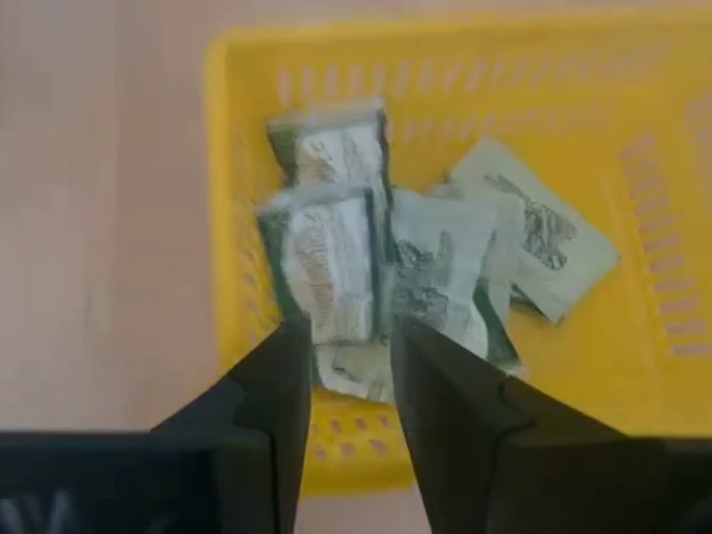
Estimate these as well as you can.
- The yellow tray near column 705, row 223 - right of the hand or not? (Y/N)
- Y
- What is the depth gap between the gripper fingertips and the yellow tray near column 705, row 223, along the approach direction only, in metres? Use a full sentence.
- Moving straight along its axis, the tool tip reaches the level of the yellow tray near column 705, row 223 after 0.043 metres.
